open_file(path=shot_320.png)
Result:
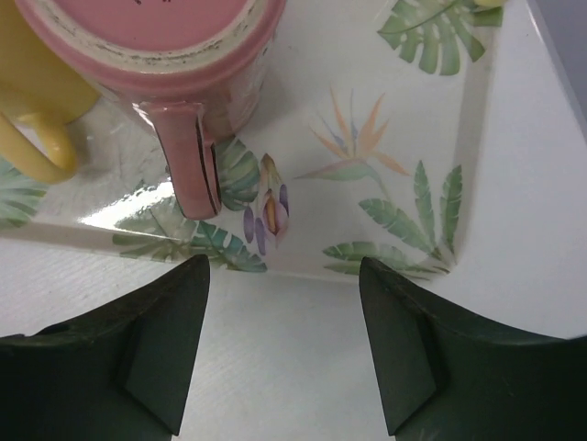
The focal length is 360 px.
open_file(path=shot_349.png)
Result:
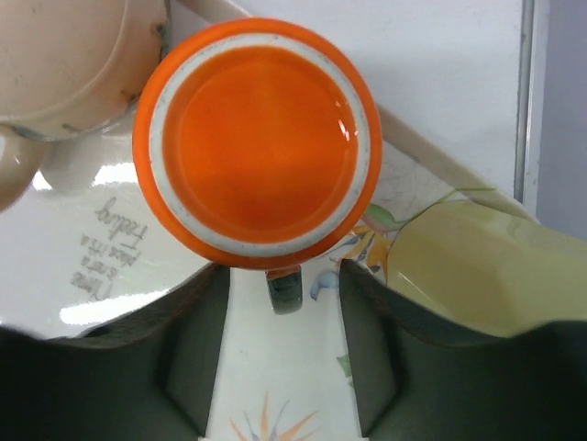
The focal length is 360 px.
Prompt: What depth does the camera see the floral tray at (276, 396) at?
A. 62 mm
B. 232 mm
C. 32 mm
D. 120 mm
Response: B. 232 mm

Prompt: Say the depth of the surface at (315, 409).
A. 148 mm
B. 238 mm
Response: B. 238 mm

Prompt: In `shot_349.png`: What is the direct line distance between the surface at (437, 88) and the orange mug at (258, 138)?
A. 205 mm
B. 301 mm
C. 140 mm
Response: C. 140 mm

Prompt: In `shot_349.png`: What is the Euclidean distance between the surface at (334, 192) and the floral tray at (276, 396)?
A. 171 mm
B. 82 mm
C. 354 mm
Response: A. 171 mm

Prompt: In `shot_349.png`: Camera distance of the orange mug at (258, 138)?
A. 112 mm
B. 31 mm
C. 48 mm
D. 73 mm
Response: A. 112 mm

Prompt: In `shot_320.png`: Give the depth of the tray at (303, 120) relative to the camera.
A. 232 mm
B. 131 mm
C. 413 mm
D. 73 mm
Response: A. 232 mm

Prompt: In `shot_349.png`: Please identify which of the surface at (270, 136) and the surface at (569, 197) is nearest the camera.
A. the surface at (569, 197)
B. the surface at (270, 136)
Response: B. the surface at (270, 136)

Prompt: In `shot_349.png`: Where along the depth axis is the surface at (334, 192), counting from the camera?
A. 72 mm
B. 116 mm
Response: B. 116 mm

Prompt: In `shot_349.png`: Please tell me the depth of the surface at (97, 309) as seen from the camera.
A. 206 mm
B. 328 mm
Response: A. 206 mm

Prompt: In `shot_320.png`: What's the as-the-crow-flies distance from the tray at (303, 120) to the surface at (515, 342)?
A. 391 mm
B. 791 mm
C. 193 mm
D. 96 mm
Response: C. 193 mm

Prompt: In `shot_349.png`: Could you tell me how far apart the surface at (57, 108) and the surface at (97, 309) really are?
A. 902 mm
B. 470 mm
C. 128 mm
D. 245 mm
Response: C. 128 mm

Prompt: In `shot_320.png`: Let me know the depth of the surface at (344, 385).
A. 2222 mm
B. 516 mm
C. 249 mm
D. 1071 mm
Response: C. 249 mm

